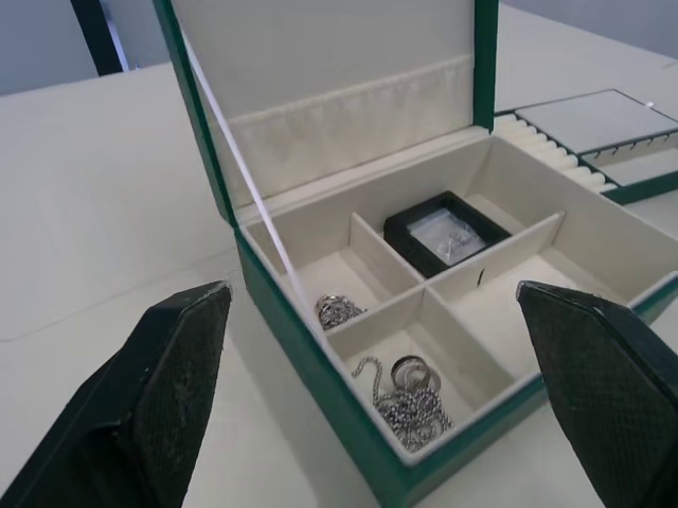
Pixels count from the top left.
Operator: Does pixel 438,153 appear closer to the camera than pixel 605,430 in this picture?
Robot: No
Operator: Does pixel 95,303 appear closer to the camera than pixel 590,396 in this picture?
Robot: No
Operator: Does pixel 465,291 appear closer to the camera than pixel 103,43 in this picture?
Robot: Yes
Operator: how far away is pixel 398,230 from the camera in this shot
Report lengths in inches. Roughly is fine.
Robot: 12 in
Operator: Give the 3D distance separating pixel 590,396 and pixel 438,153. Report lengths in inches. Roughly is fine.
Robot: 10 in
